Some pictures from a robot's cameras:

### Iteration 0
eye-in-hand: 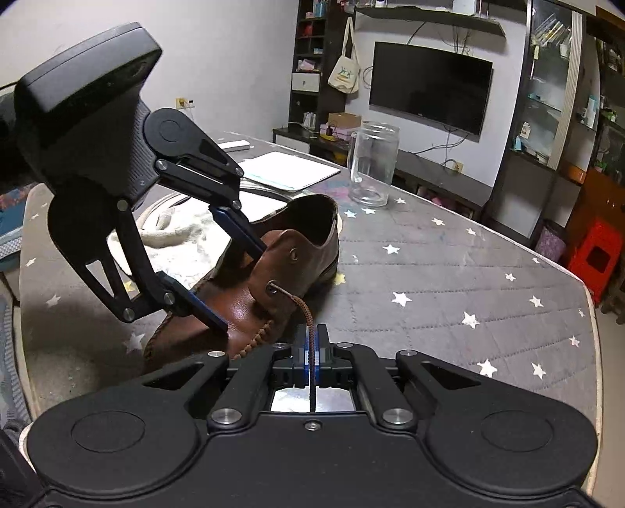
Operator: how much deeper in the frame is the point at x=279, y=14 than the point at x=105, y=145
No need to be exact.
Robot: Approximately 177 centimeters
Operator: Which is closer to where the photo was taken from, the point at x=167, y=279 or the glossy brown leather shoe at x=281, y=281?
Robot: The point at x=167, y=279
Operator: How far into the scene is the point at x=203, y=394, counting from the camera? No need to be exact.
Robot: Approximately 7 centimeters
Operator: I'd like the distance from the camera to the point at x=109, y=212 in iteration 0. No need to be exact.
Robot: Approximately 14 centimeters
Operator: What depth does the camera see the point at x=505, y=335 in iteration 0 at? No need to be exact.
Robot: Approximately 28 centimeters

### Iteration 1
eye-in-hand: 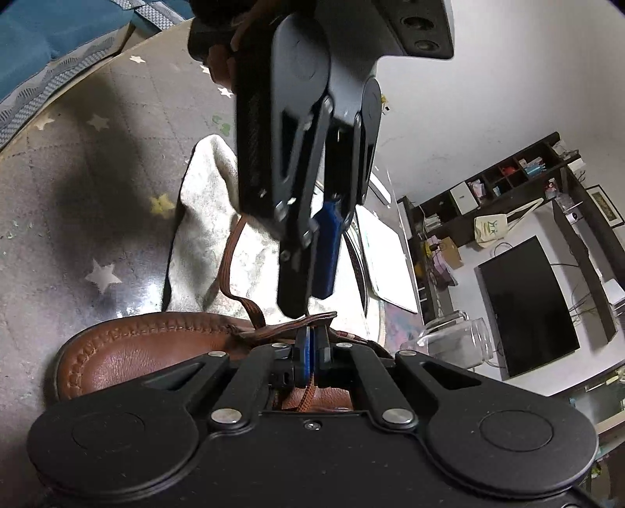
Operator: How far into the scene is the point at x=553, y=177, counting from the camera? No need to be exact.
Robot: Approximately 182 centimeters
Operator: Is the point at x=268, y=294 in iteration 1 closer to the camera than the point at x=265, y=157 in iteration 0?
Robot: Yes

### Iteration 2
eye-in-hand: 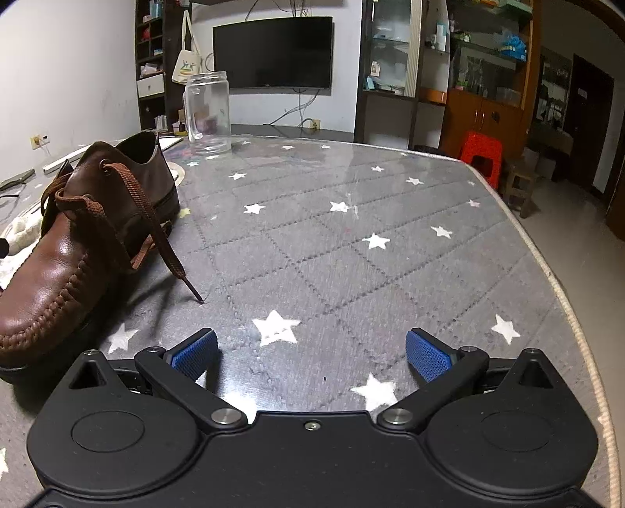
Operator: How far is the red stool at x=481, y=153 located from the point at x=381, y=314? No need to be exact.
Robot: Approximately 211 centimeters
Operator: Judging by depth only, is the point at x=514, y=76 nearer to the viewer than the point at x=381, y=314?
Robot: No
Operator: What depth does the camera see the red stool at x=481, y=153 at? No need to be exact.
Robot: Approximately 175 centimeters
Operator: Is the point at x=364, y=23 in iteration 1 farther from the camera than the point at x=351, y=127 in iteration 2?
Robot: No
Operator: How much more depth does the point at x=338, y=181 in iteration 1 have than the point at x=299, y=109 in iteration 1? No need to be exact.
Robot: Approximately 6 centimeters
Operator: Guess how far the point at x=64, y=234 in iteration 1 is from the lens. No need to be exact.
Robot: Approximately 15 centimeters
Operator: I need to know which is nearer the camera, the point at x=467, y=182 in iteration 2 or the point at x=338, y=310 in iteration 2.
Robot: The point at x=338, y=310 in iteration 2
